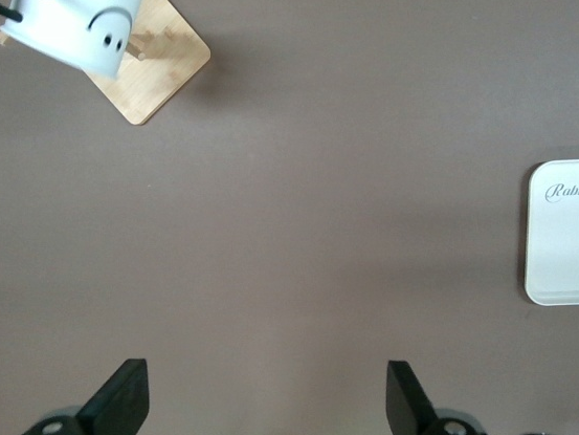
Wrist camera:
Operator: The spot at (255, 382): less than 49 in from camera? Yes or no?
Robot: Yes
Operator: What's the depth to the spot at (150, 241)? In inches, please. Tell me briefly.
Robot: Roughly 25.0 in.
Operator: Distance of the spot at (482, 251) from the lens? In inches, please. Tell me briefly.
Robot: It's 24.1 in away.
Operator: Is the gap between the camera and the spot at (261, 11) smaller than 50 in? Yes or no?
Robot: Yes
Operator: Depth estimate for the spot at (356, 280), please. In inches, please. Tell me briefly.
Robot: I'd say 24.7 in.
